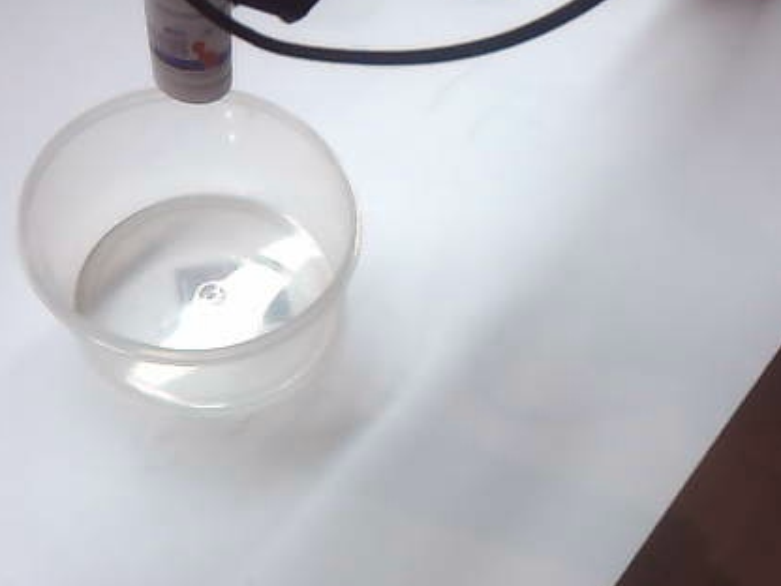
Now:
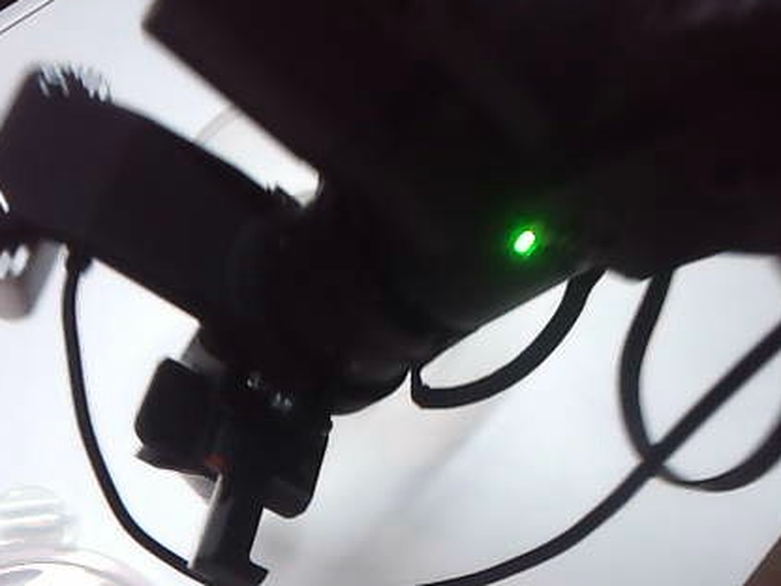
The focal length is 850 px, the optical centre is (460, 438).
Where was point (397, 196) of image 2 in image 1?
moved
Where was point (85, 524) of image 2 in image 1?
out of view
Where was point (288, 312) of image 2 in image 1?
moved
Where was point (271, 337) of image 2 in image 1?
moved
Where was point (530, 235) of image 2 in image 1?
moved
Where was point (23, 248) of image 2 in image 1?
moved
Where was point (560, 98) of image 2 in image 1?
moved
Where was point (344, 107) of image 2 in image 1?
moved
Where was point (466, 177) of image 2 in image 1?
moved
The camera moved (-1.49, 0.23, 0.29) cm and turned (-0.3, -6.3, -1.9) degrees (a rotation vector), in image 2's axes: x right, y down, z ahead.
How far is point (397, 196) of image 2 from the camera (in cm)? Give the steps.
In image 1: it moved, so can't triangulate
Estimated depth: about 18.6 cm
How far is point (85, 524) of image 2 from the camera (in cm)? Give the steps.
In image 1: out of view, so can't triangulate
Estimated depth: about 41.4 cm
